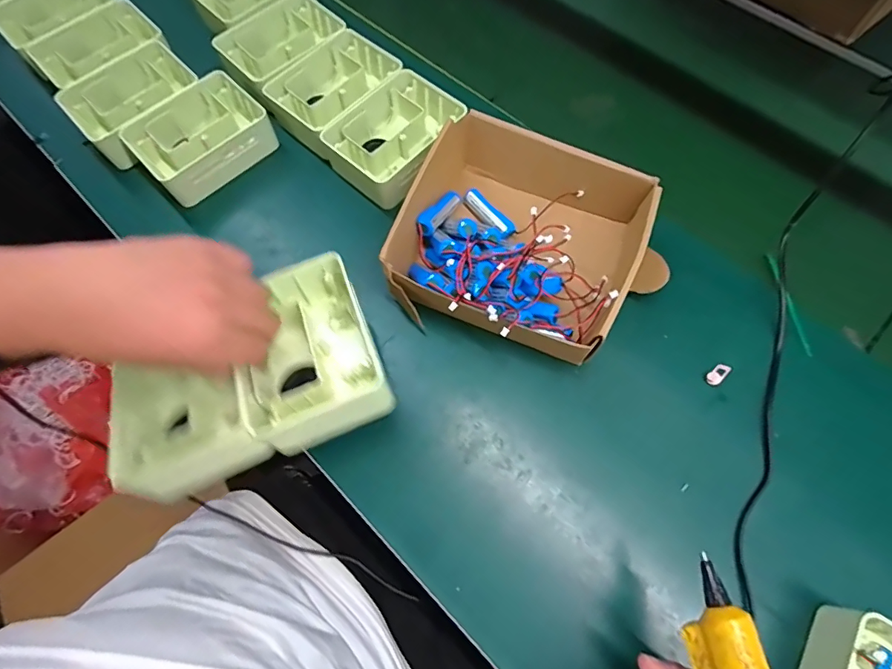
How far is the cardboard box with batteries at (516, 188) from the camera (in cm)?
46.6
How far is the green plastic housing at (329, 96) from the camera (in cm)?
57.9
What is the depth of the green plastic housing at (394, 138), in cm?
54.6
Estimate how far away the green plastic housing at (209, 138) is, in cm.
55.8
